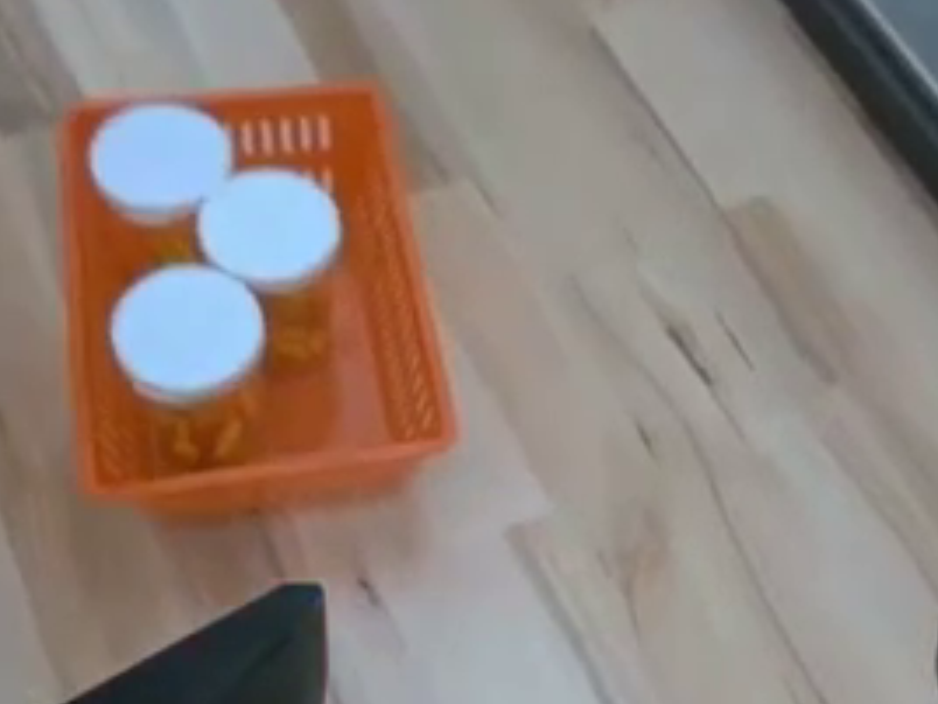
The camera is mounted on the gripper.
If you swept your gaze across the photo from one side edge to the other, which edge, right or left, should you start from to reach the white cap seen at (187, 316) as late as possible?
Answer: Right.
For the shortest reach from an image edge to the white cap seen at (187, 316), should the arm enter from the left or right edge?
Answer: Left.
